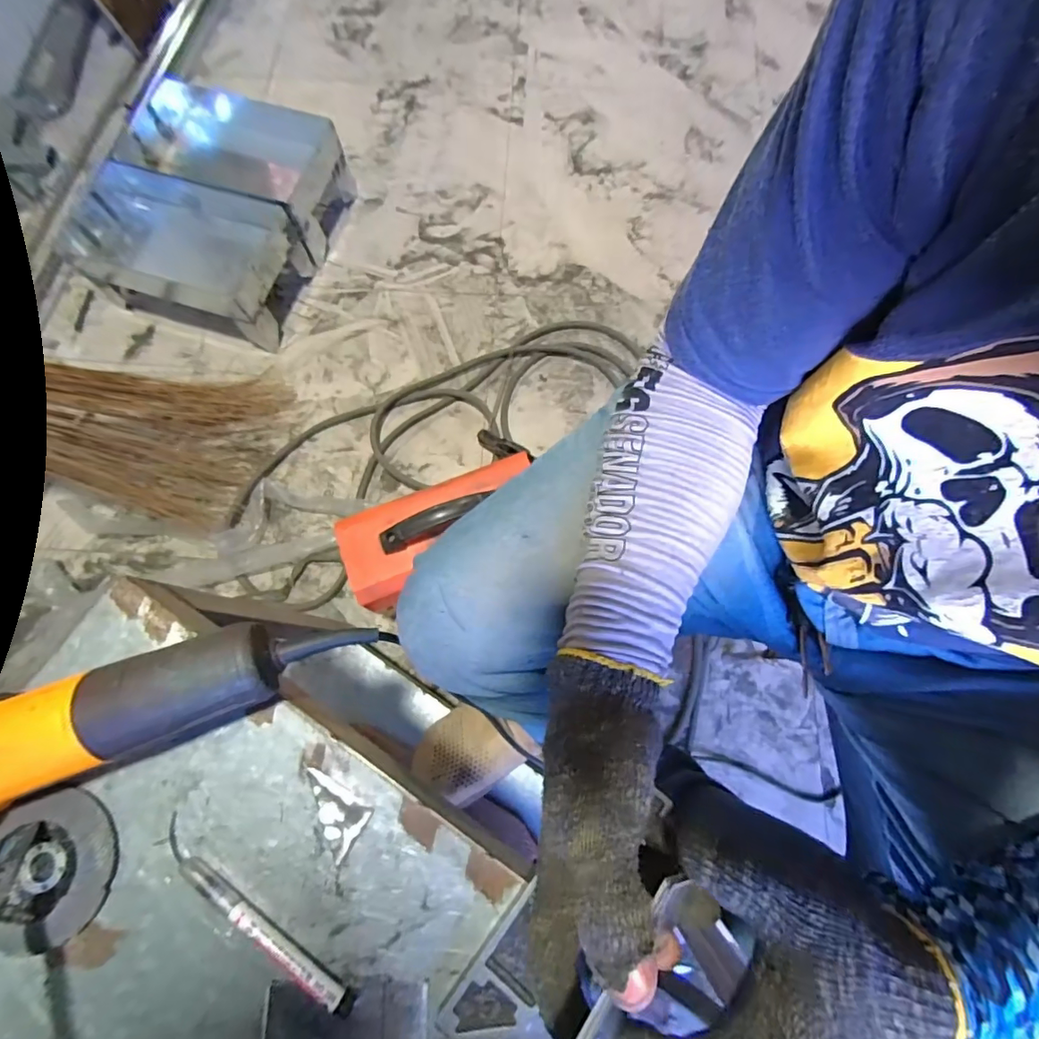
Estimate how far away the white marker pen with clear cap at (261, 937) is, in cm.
31.7
